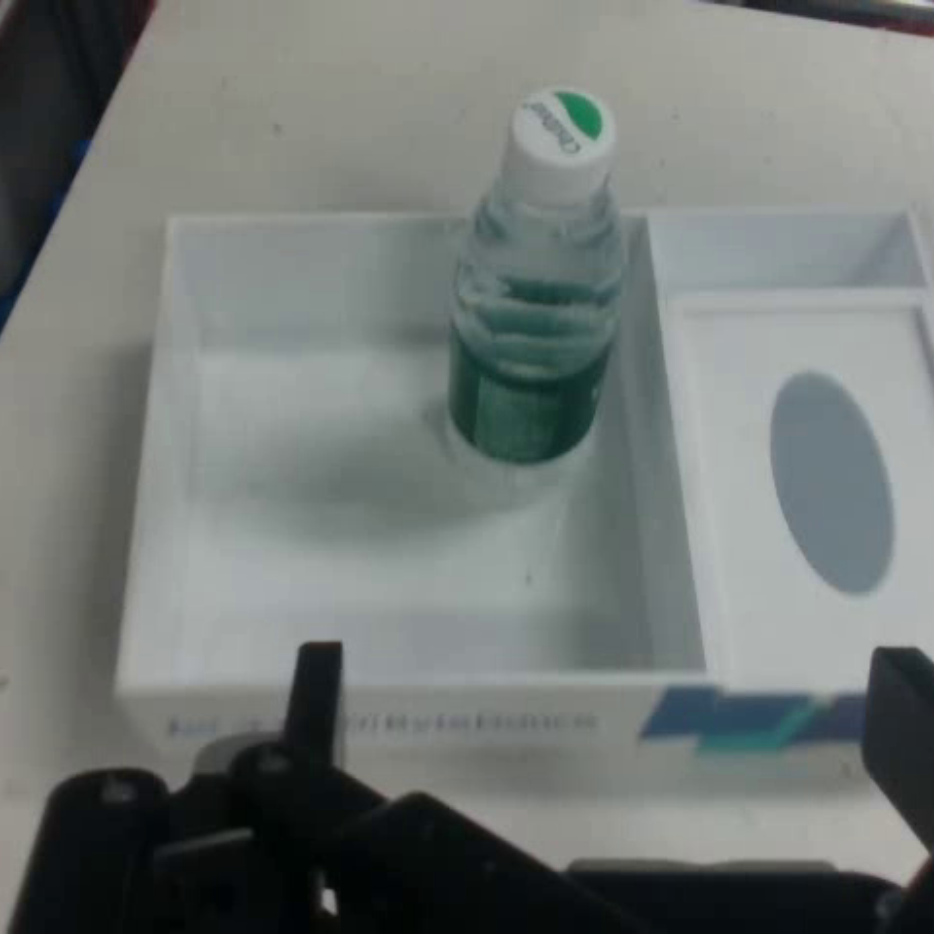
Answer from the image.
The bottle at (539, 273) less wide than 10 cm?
Yes.

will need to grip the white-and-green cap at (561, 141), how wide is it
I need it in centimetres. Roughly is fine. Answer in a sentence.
The white-and-green cap at (561, 141) measures 3 cm across.

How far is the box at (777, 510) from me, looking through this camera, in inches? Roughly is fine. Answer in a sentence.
The box at (777, 510) sits 16 in from the camera.

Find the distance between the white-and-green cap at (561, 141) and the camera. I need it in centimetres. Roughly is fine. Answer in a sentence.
The white-and-green cap at (561, 141) is at a depth of 37 cm.

